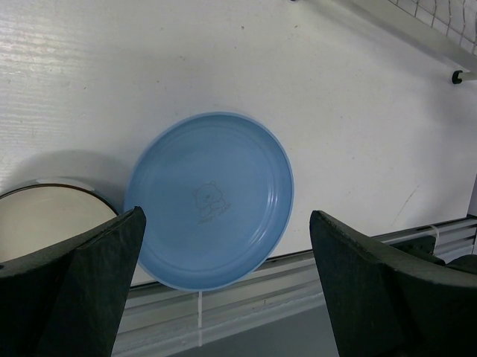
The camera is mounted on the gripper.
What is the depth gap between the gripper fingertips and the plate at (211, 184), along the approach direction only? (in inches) 4.9
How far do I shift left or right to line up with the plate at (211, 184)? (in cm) 2.5 to the left
